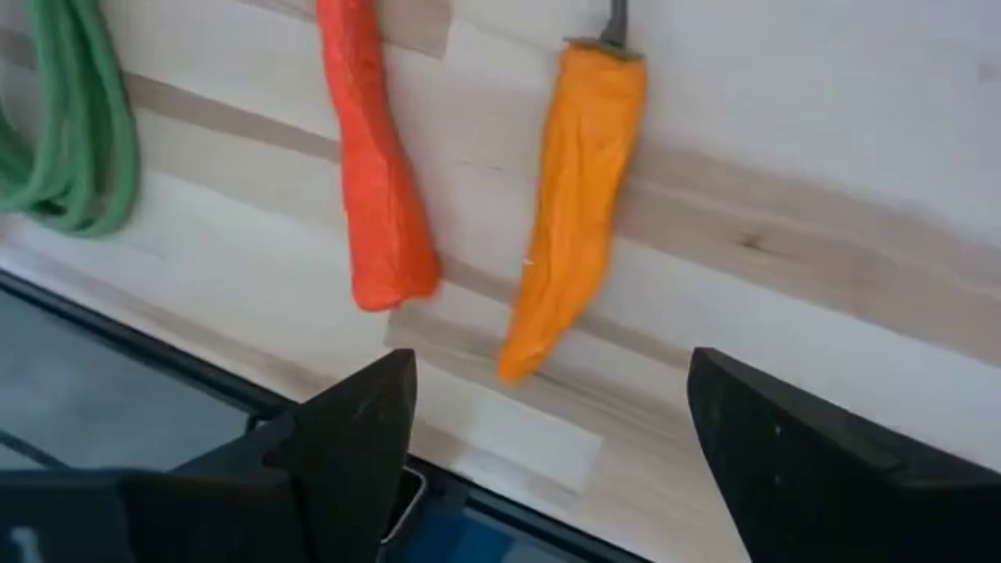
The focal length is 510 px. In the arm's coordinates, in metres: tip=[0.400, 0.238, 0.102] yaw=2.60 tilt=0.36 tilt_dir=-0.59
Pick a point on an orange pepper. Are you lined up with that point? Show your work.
Orange pepper: pixel (571, 197)
Going straight down, the gripper lands at: (627, 249)
Error right in the picture ≈ -0.017 m
Error up in the picture ≈ 0.024 m
Picture right, in the arm's axes = (cos(yaw), sin(yaw)) = (cos(2.60), sin(2.60)) = (-0.857, 0.516)
Picture up, in the arm's axes = (-sin(yaw), cos(yaw)) = (-0.516, -0.857)
Move = error right * picture right + error up * picture up = -0.017 * (-0.857, 0.516) + 0.024 * (-0.516, -0.857) = (0.002, -0.029) m
Target = tip + move = (0.400, 0.238) + (0.002, -0.029) = (0.402, 0.209) m
Distance to move = sqrt(0.002^2 + (-0.029)^2) = 0.029 m
Lined up (within 0.02 m)? 0.029 >= 0.02, so no
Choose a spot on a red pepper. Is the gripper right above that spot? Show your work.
Red pepper: pixel (373, 157)
Going straight down, the gripper lands at: (627, 249)
Error right in the picture ≈ -0.098 m
Error up in the picture ≈ 0.035 m
Picture right, in the arm's axes = (cos(yaw), sin(yaw)) = (cos(2.60), sin(2.60)) = (-0.857, 0.516)
Picture up, in the arm's axes = (-sin(yaw), cos(yaw)) = (-0.516, -0.857)
Move = error right * picture right + error up * picture up = -0.098 * (-0.857, 0.516) + 0.035 * (-0.516, -0.857) = (0.066, -0.081) m
Target = tip + move = (0.400, 0.238) + (0.066, -0.081) = (0.466, 0.157) m
Distance to move = sqrt(0.066^2 + (-0.081)^2) = 0.104 m
Lined up (within 0.02 m)? 0.104 >= 0.02, so no
